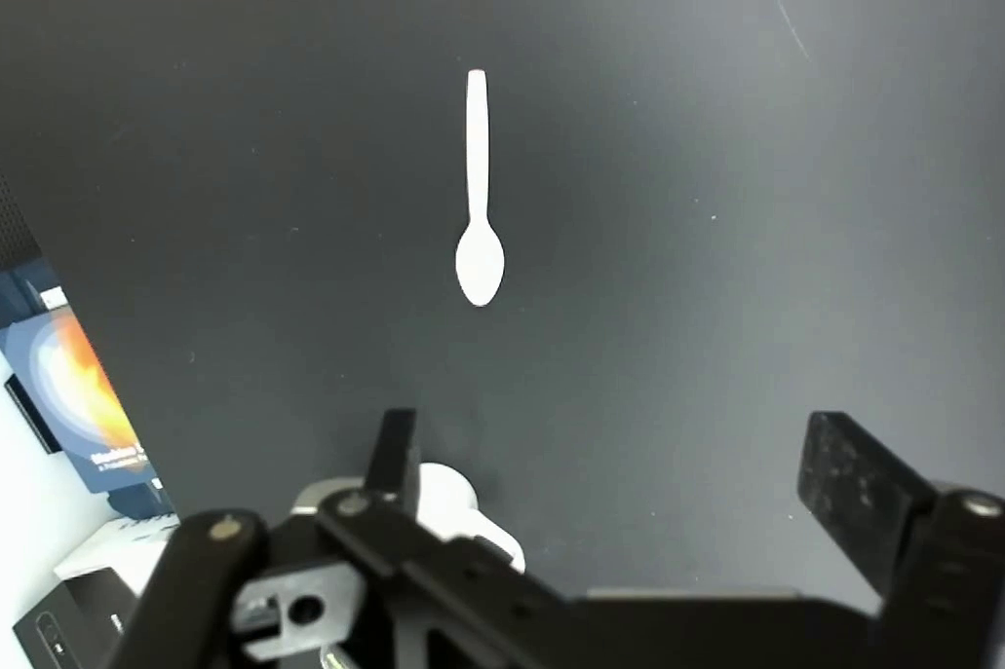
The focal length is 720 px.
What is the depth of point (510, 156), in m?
0.455
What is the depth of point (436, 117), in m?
0.455
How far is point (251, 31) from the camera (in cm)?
45.6
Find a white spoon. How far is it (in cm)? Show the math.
Position in the image: (480, 251)
Edges: (479, 70), (479, 306)
Apparent size = 306 − 70 = 236 px
True size ≈ 15.0 cm
Depth = focal length × true size ÷ apparent size = 720 × 15.0 ÷ 236 = 45.8 cm
